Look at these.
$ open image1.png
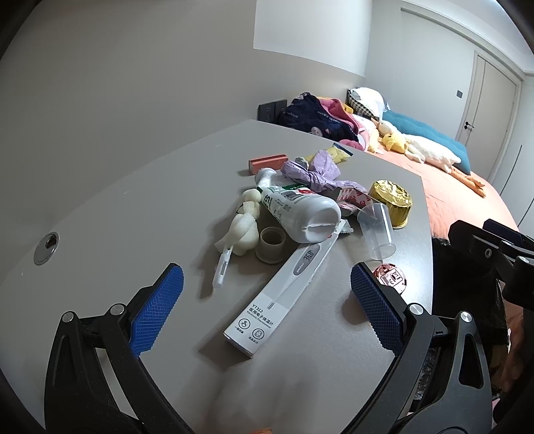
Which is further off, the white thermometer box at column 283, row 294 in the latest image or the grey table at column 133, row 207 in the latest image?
The more distant is the grey table.

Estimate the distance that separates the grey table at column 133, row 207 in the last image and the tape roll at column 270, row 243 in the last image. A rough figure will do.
The distance is about 0.21 m.

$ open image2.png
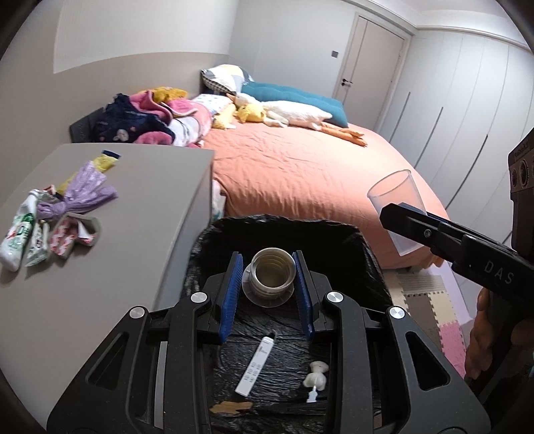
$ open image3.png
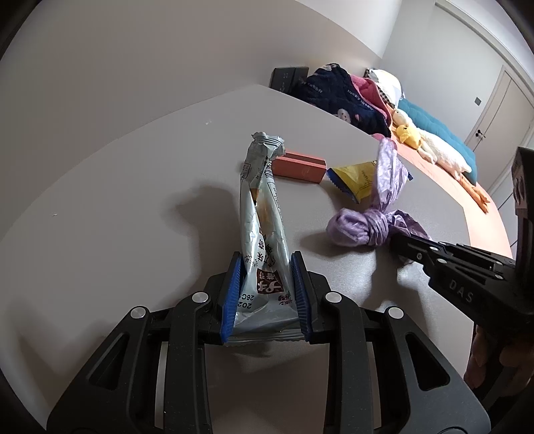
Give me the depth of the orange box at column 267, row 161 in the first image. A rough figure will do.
Around 0.33 m.

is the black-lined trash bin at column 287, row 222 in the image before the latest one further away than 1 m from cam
No.

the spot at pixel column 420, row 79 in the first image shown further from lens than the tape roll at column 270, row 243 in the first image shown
Yes.

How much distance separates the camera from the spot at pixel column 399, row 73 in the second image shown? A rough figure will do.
I'd say 2.13 m.

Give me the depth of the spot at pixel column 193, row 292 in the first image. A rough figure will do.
I'd estimate 0.17 m.

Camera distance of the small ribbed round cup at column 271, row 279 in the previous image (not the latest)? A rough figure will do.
About 0.11 m.

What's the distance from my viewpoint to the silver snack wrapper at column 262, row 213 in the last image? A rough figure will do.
0.13 m.

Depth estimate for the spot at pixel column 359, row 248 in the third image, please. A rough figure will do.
It's about 0.17 m away.

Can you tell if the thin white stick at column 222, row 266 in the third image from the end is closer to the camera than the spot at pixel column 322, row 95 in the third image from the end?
Yes.

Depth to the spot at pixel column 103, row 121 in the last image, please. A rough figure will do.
Around 0.16 m.

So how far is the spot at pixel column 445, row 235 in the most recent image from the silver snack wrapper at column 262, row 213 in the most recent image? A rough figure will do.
It comes to 0.26 m.

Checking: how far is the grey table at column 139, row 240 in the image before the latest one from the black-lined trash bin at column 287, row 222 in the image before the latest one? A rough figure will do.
The distance is about 0.28 m.

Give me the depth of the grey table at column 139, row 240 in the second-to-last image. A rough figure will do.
0.21 m.

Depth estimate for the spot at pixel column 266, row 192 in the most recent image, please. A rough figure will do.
Depth: 0.13 m.

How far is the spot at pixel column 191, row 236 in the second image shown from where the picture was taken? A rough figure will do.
Somewhere near 0.31 m.

